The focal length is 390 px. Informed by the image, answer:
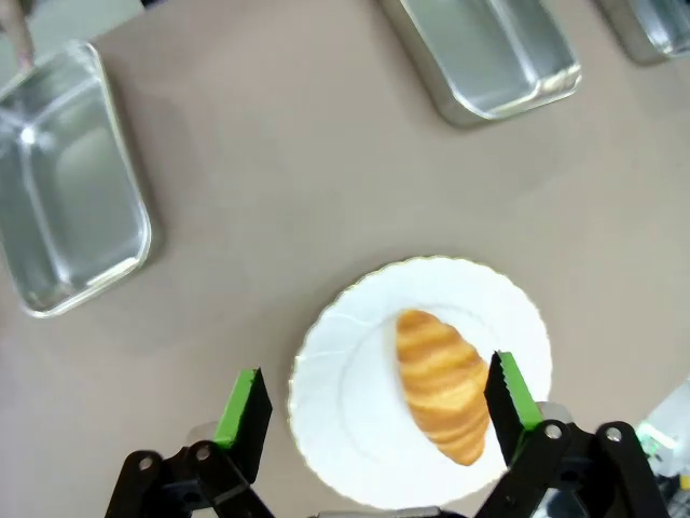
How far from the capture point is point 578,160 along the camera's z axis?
0.304 m

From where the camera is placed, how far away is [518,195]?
29.4 cm

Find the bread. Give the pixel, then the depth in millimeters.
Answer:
(440,383), 273 millimeters

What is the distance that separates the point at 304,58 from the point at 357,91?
0.159 ft

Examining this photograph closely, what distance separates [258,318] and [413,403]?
0.131m

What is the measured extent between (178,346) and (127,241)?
0.089 m

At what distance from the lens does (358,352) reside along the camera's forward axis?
27.8cm

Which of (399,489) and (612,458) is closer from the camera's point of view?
(612,458)

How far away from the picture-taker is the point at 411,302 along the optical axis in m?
0.278

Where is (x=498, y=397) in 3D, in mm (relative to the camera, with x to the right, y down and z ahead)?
(52, 42, 127)

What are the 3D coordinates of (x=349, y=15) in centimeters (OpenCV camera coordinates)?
(-0.2, -21.0, 26.3)

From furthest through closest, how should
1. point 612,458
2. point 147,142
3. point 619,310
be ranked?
point 619,310 > point 147,142 > point 612,458

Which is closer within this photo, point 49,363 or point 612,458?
point 612,458

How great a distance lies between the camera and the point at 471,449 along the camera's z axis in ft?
0.923

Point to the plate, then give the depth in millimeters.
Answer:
(345,422), 286 millimeters

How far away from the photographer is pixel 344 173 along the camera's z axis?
27.6 cm

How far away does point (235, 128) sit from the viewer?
10.32 inches

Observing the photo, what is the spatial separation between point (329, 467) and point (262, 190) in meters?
0.220

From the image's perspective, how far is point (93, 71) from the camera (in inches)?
9.03
